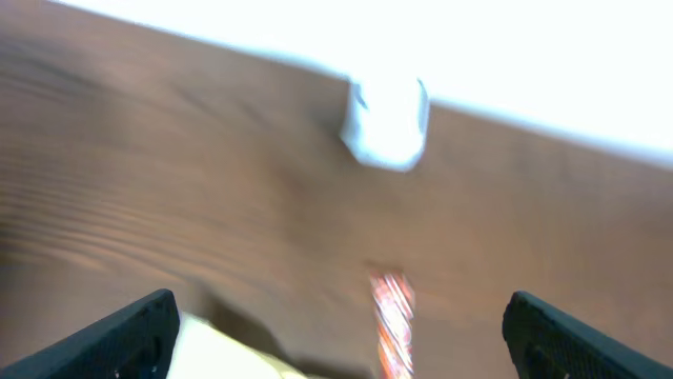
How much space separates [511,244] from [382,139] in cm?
23.0

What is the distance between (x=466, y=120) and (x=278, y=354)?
1.333 ft

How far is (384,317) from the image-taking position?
15.38 inches

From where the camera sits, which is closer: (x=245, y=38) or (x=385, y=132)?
(x=385, y=132)

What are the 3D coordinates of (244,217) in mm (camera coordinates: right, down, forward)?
(-109, 31, 390)

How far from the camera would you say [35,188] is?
34.9cm

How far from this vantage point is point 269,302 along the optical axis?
367 millimetres

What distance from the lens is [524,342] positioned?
86mm

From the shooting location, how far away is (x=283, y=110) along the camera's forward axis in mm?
444

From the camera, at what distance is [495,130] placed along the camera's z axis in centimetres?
51.9

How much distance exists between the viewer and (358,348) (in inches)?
14.71

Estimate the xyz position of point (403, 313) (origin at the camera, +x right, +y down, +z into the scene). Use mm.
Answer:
(74, 143, 398)

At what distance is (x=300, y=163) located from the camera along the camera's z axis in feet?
1.398

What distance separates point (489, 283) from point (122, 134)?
479 millimetres

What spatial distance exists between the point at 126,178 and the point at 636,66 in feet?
2.379

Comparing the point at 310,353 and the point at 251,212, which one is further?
the point at 251,212

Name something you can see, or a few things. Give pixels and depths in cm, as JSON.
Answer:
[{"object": "candy bar", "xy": [392, 326], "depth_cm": 39.0}, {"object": "scanner", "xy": [386, 120], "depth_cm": 41.5}]

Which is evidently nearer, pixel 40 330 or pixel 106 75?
pixel 40 330
